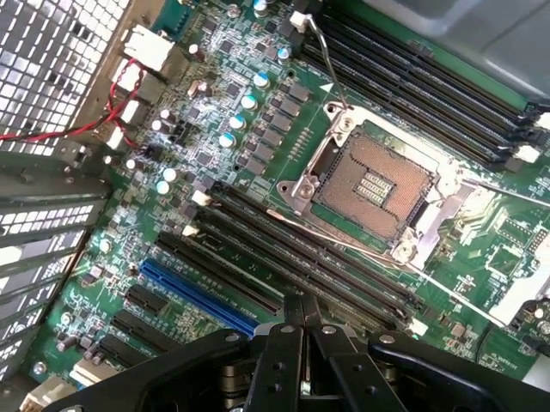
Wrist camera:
sensor-to-open CPU socket at (373, 181) distance ... 8.2 inches
measured depth of the spot at (505, 355) ... 8.2 inches
sensor-to-motherboard at (215, 111) distance ... 8.3 inches
depth of the spot at (301, 341) ... 4.1 inches
